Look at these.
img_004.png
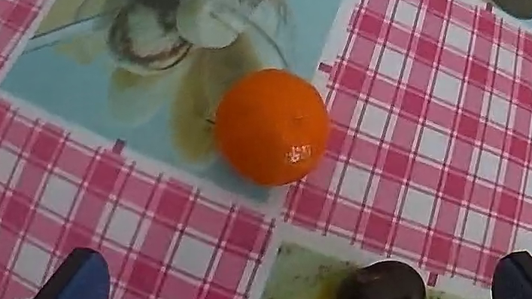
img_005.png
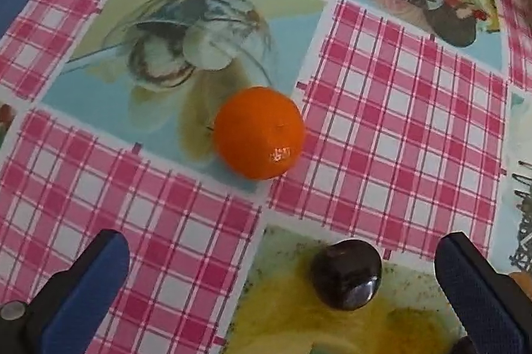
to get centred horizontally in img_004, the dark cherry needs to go left.
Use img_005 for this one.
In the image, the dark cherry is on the right.
